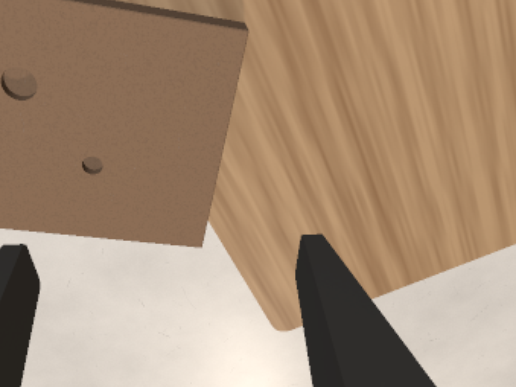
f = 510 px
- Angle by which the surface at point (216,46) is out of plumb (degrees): 90
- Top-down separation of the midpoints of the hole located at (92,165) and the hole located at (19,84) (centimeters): 4
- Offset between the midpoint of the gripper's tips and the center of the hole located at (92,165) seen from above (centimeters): 4
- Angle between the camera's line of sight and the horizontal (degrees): 56
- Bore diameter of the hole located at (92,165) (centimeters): 1
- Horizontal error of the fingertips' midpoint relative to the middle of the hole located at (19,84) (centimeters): 6
